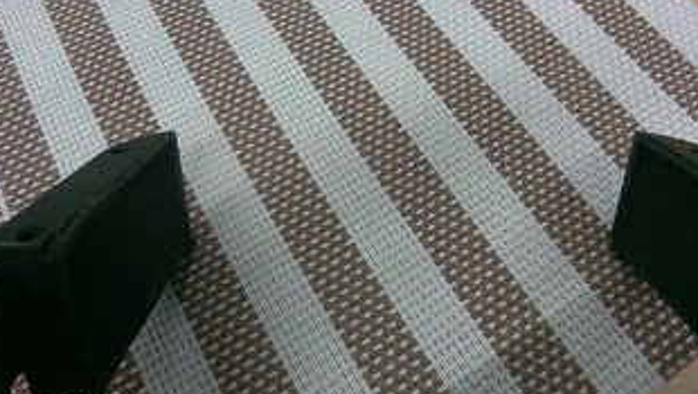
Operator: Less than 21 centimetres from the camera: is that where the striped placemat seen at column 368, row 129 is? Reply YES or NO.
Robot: YES
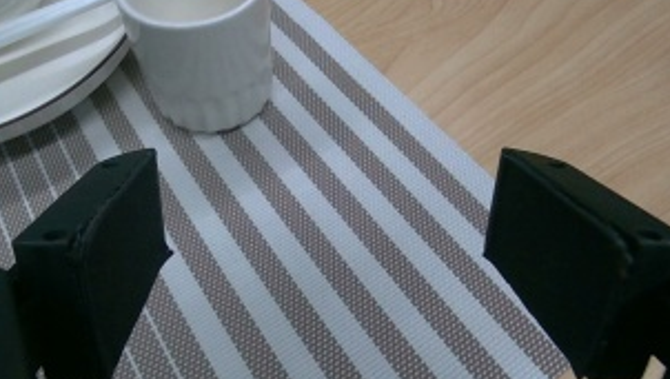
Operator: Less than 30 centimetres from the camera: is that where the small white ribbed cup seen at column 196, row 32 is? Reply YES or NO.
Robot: YES
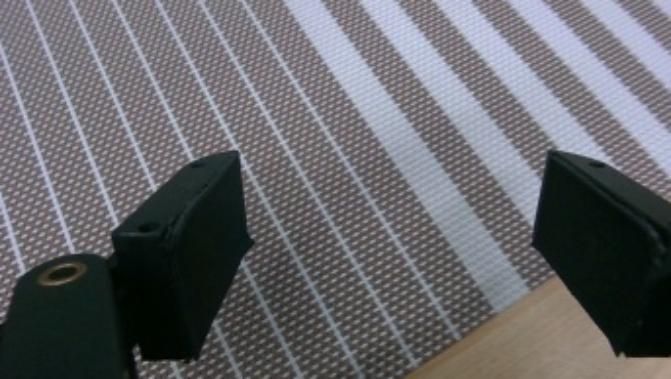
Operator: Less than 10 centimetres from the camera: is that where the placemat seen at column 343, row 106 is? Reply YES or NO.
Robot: NO
